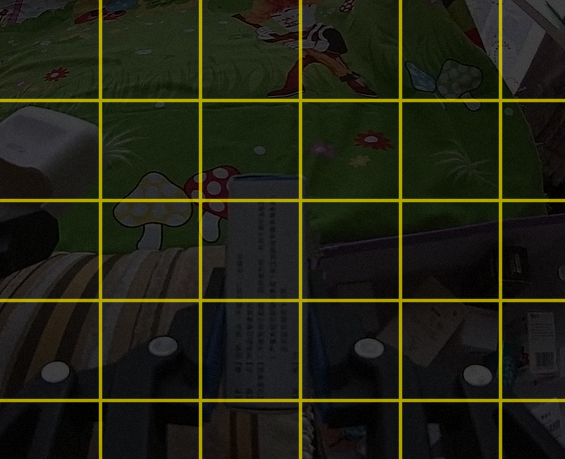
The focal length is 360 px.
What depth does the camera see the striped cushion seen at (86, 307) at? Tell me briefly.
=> About 0.153 m.
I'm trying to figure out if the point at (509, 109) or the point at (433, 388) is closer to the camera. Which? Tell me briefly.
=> The point at (433, 388) is closer to the camera.
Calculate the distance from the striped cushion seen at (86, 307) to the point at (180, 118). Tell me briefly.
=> They're about 0.231 m apart.
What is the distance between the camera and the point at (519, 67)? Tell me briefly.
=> Maybe 0.773 m.
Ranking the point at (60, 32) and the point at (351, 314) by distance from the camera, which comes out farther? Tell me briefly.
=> It would be the point at (60, 32).
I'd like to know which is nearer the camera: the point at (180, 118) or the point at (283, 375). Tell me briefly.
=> Closer: the point at (283, 375)
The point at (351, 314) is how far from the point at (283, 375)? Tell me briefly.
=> Close to 0.026 m.
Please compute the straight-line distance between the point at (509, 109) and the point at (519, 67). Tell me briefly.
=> That's roughly 0.694 m.
